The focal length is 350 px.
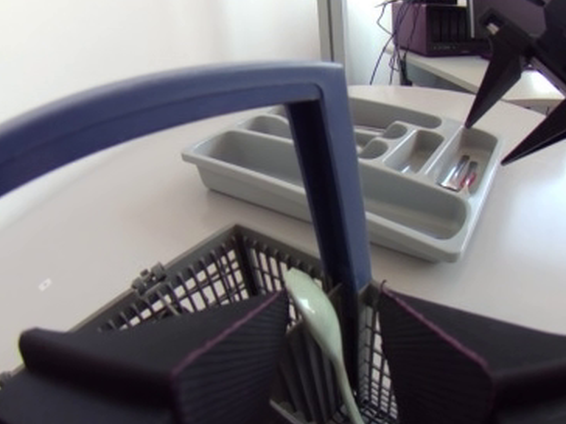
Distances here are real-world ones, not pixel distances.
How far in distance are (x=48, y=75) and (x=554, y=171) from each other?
85.5 cm

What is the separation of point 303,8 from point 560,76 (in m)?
0.994

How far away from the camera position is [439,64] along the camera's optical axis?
3.221 feet

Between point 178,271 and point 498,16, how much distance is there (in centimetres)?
30.7

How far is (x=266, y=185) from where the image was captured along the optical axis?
367mm

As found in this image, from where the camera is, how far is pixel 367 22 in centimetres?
133.1

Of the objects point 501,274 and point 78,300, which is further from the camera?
point 78,300

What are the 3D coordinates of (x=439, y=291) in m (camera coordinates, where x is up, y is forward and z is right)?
(-0.068, 0.271, 0.130)

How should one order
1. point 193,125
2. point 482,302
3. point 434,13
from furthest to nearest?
point 434,13 > point 193,125 > point 482,302

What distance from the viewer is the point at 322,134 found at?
0.101 meters

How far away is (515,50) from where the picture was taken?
0.696ft

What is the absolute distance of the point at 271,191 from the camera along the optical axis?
1.202 feet

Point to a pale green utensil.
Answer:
(324, 333)

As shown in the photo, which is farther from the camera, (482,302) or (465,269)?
(465,269)

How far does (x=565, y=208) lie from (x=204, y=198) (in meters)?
0.461

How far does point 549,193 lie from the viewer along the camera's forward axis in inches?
13.87

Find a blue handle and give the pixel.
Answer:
(317, 156)

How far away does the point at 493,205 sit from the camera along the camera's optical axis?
35.2 centimetres

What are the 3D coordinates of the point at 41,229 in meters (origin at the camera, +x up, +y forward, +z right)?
(-0.029, 0.468, -0.390)
